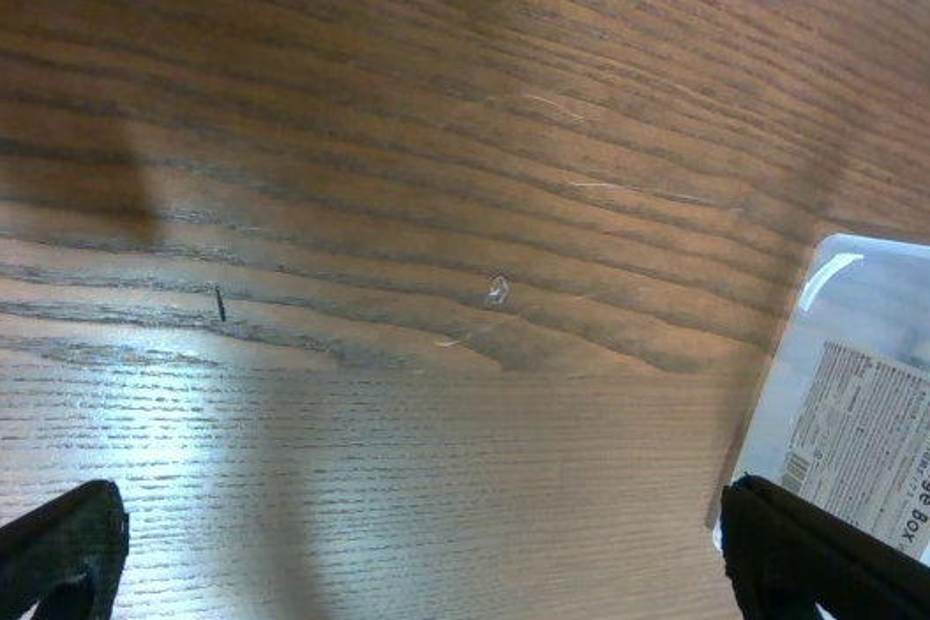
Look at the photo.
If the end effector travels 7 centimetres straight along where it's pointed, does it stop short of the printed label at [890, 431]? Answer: yep
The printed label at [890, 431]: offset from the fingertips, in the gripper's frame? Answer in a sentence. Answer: Using the gripper's own axes, the move from the fingertips to the printed label at [890, 431] is 16.4 centimetres to the right, 6.2 centimetres down and 9.6 centimetres forward.
